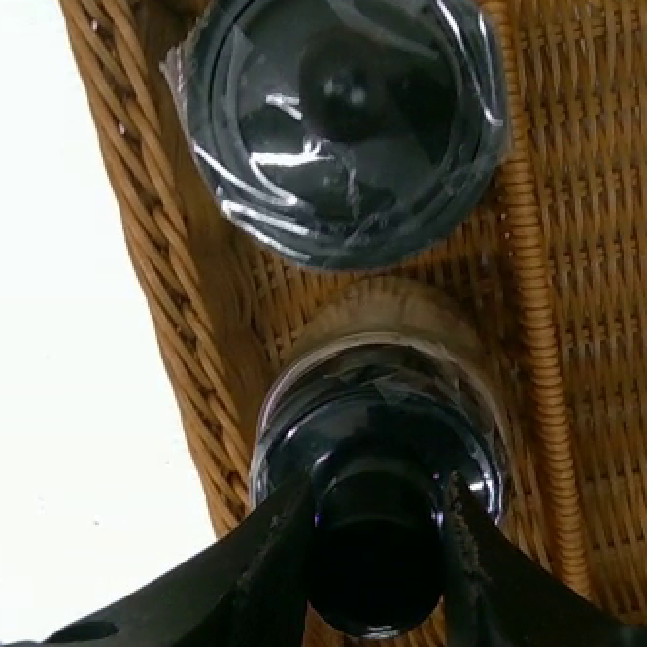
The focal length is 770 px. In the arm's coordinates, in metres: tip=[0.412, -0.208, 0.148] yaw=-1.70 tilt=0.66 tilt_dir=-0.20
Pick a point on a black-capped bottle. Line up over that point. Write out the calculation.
Black-capped bottle: at (377, 434)
Where the gripper would land: (375, 482)
Gap right in the picture ≈ 0.001 m
Gap up in the picture ≈ 0.008 m
Picture right, in the arm's axes = (cos(yaw), sin(yaw)) = (cos(-1.70), sin(-1.70)) = (-0.129, -0.992)
Picture up, in the arm's axes = (-sin(yaw), cos(yaw)) = (0.992, -0.129)
Move = gap right · picture right + gap up · picture up = 0.001 · (-0.129, -0.992) + 0.008 · (0.992, -0.129) = (0.008, -0.002) m
New position = tip + move = (0.412, -0.208) + (0.008, -0.002) = (0.420, -0.210) m
Length of the move = √(0.008² + (-0.002)²) = 0.008 m
Lined up already (within 0.02 m)? 0.008 < 0.02, so yes
